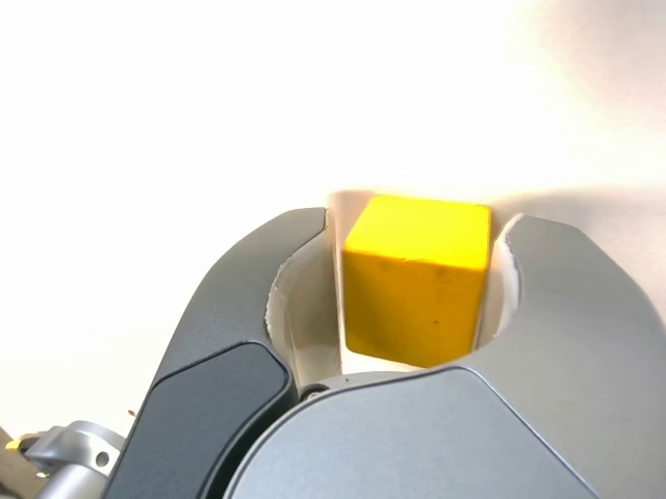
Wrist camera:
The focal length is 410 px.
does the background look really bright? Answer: yes, most of it is washed out to white.
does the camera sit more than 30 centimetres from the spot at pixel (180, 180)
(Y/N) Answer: N
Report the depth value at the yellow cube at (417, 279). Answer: roughly 11.1 centimetres
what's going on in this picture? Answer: a dark grey gripper has a yellow cube between its jaws, over a very bright white surface.
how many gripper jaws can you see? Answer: there are two gripper jaws.
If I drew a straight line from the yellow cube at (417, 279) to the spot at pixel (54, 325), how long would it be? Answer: roughly 27.6 centimetres
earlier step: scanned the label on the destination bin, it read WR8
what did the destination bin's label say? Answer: it said WR8
